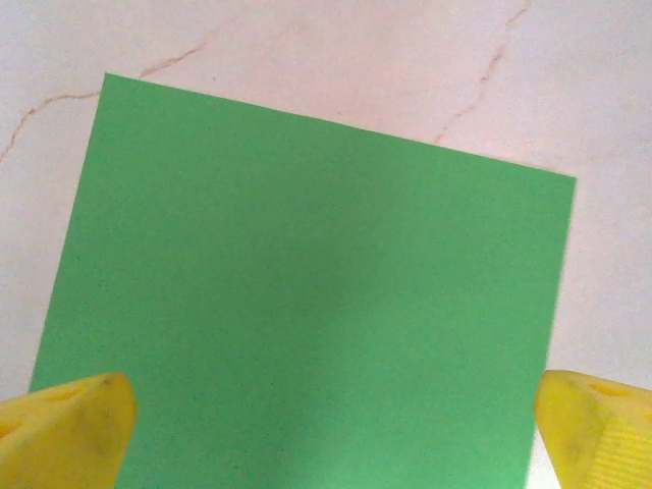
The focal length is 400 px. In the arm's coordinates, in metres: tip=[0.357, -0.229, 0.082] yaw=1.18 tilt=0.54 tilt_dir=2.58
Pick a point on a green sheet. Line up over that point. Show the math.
Green sheet: pixel (320, 295)
Where the gripper would land: (316, 346)
Gap right in the picture: about 0.002 m
Gap up in the picture: about 0.020 m
Picture right, in the arm's axes = (cos(yaw), sin(yaw)) = (cos(1.18), sin(1.18)) = (0.381, 0.925)
Picture up, in the arm's axes = (-sin(yaw), cos(yaw)) = (-0.925, 0.381)
Move = gap right * picture right + gap up * picture up = 0.002 * (0.381, 0.925) + 0.020 * (-0.925, 0.381) = (-0.018, 0.009) m
Target = tip + move = (0.357, -0.229) + (-0.018, 0.009) = (0.339, -0.220) m
Length of the move = sqrt((-0.018)^2 + 0.009^2) = 0.02012 m
Already lined up (within 0.02 m)? 0.02012 >= 0.02, so no
